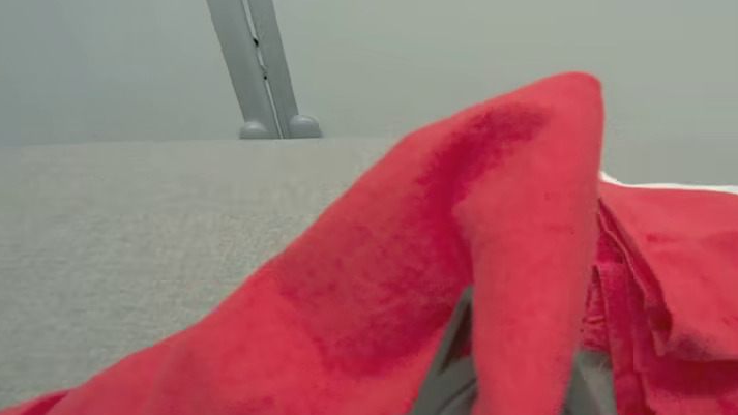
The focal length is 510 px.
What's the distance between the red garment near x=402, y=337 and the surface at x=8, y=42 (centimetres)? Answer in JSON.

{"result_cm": 79.9}

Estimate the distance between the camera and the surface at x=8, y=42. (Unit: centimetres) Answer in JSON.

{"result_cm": 74.0}

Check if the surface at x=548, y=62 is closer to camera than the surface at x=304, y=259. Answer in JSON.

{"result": false}

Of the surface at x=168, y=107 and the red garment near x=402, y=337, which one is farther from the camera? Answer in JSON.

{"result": "surface at x=168, y=107"}

